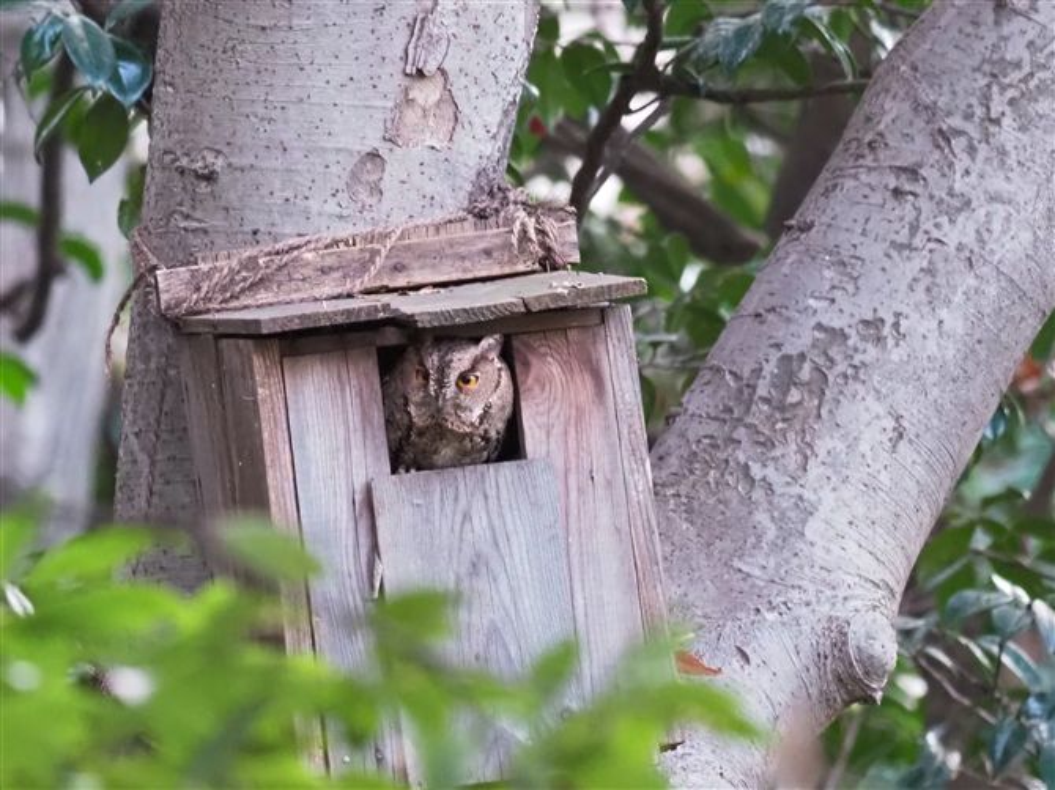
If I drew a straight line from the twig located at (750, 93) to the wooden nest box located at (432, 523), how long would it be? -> 63.9 centimeters
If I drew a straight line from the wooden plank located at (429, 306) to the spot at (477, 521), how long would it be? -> 13.5 centimeters
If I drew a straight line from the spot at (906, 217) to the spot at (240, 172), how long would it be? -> 44.6 centimeters
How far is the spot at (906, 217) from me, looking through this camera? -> 144.5 centimeters
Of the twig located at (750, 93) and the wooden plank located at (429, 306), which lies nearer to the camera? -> the wooden plank
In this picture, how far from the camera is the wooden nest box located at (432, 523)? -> 124.5 centimeters
